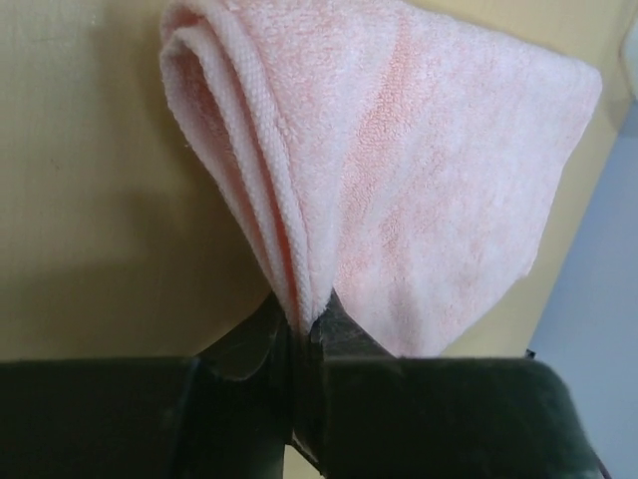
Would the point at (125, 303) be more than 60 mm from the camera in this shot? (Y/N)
Y.
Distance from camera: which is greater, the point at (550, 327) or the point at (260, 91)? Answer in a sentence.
Of the pair the point at (550, 327) and the point at (260, 91), the one farther out is the point at (550, 327).
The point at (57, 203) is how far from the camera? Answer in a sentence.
The point at (57, 203) is at a depth of 97 mm.
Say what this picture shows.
A close view of a dark gripper holding a folded, light pink terry cloth on a beige surface.
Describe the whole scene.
A dark gripper at the bottom of the view is pinching a pale pink towel, which bunches into folds where it is held. The towel spreads out over a plain yellowish-beige surface. A pale bluish-grey area is visible along the right side.
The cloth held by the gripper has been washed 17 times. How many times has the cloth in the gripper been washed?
17 times
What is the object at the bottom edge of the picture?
A dark robot gripper
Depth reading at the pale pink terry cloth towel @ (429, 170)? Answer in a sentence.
From the viewpoint of this photo, the pale pink terry cloth towel @ (429, 170) is 187 mm away.
